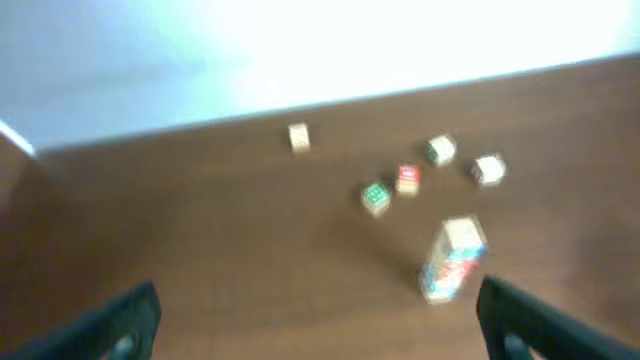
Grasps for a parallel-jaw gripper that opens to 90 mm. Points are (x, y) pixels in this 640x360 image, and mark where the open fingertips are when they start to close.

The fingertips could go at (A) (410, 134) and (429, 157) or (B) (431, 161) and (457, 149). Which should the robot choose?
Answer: B

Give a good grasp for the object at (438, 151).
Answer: [[423, 147], [459, 156]]

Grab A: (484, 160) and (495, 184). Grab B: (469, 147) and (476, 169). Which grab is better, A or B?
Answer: A

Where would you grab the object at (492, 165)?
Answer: [[474, 157], [499, 185]]

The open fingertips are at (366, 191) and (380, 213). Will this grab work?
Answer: Yes

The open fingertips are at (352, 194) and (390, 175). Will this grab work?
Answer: No

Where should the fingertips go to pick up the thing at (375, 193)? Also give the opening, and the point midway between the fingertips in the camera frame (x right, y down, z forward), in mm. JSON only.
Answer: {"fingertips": [[355, 198], [394, 201]], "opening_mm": 59, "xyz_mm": [83, 29, 500]}

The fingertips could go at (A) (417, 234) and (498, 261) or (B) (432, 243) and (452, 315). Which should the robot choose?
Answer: A

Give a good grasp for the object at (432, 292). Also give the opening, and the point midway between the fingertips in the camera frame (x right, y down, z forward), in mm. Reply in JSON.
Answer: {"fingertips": [[429, 227], [488, 260]], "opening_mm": 62, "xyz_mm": [138, 63, 327]}

